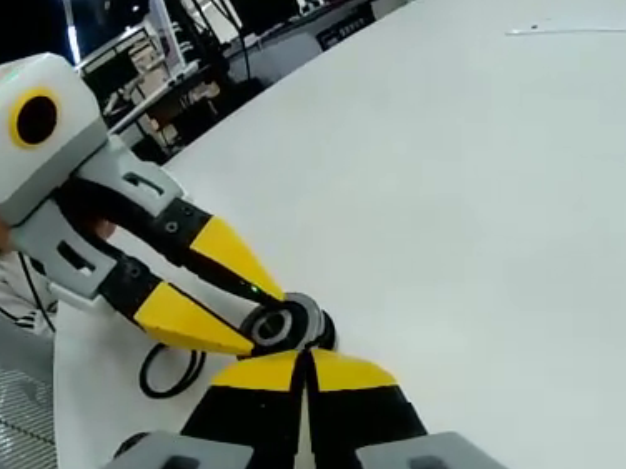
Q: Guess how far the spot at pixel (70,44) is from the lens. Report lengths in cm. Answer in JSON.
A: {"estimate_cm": 321.7}
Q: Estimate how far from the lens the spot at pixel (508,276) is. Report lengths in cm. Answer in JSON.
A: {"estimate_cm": 12.8}
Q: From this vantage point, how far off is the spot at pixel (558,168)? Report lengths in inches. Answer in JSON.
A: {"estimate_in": 6.0}
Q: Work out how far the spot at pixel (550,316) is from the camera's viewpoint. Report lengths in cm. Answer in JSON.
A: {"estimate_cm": 10.6}
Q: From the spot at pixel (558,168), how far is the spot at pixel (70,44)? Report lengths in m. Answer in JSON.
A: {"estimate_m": 5.021}
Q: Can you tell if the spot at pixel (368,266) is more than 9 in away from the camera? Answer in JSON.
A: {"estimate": false}
